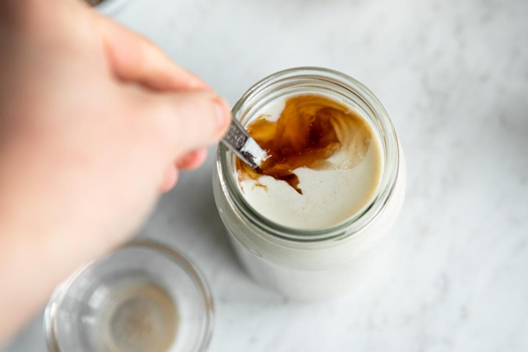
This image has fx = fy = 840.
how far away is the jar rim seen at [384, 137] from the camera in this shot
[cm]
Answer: around 39.7 centimeters
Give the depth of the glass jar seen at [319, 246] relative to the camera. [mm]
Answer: around 385 millimeters
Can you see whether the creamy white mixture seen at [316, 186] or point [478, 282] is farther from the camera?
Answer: point [478, 282]
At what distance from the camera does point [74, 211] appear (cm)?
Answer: around 29.4 centimeters
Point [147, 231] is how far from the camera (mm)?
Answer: around 498 millimeters
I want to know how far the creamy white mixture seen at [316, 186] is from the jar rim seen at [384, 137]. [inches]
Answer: around 1.6 inches
